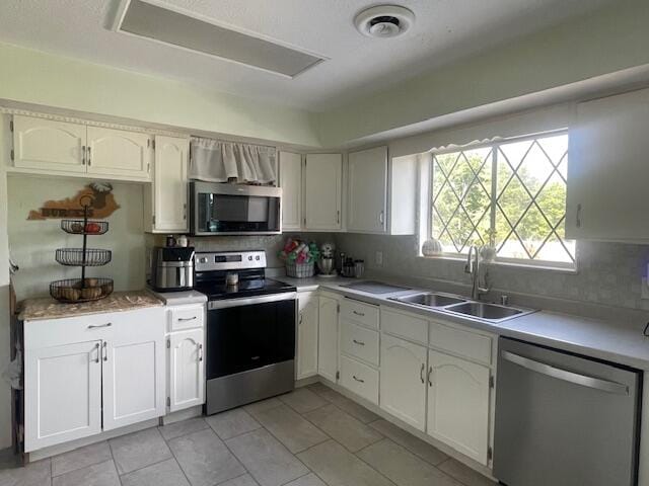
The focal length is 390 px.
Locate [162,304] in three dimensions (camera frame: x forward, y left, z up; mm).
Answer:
(2570, 1057, -401)

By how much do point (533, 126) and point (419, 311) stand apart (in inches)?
49.1

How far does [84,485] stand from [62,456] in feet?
1.30

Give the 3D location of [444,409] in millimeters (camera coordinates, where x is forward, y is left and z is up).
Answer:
(2283, -698, -968)

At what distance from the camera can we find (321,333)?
322 cm

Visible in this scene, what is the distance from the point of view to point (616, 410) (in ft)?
5.18

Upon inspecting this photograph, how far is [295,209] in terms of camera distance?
3.49 metres

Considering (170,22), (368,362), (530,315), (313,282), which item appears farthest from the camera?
(313,282)

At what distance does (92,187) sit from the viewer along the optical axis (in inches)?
111

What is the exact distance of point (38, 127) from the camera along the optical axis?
2.33 m

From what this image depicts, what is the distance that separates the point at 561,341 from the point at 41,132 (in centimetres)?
301

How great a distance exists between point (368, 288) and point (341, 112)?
143 centimetres

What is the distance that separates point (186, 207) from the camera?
9.53 ft

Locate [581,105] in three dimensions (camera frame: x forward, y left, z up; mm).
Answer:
(1972, -1289, 689)

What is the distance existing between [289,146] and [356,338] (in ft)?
5.49

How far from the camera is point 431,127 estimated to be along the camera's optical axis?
105 inches

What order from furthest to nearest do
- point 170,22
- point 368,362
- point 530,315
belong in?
1. point 368,362
2. point 530,315
3. point 170,22

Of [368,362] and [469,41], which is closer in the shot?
[469,41]

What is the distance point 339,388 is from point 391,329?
889 millimetres

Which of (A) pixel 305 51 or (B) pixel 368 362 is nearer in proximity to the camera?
(A) pixel 305 51

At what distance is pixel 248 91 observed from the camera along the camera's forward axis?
2.85 metres

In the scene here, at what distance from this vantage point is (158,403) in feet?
8.43

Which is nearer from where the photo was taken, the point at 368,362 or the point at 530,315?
the point at 530,315
